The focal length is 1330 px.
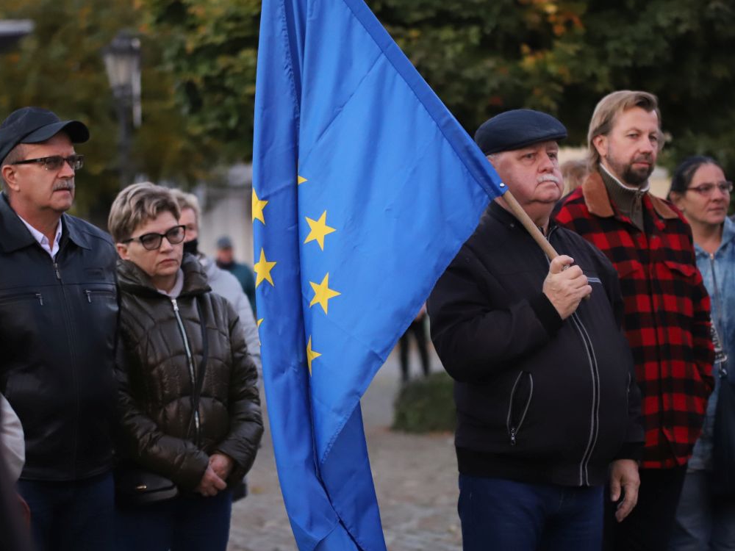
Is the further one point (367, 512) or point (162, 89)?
point (162, 89)

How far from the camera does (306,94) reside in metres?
4.52

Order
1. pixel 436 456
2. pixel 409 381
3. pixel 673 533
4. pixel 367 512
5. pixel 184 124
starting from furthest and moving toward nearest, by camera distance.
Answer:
1. pixel 184 124
2. pixel 409 381
3. pixel 436 456
4. pixel 673 533
5. pixel 367 512

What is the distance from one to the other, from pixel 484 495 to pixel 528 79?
753cm

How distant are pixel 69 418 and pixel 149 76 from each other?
1764cm

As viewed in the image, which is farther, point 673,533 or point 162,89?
point 162,89

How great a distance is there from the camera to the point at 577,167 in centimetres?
714

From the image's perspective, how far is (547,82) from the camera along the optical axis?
11.4m

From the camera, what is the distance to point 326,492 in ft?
14.2

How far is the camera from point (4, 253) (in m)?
4.39

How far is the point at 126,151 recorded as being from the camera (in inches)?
592

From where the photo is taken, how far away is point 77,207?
22753mm

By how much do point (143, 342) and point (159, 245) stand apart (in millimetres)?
374

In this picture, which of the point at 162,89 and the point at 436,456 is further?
the point at 162,89

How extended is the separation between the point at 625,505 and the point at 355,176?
159cm

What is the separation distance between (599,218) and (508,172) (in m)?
0.83

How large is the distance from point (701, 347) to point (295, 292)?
1837 mm

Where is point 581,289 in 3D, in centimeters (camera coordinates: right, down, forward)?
(69, 5, 433)

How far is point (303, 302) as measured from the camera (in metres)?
4.43

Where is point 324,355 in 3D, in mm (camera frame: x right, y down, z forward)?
(-139, 257, 4301)

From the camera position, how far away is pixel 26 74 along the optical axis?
21.4m

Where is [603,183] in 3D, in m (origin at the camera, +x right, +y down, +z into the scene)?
(0.94, -0.37, 5.38)

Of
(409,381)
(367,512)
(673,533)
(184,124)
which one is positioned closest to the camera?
(367,512)
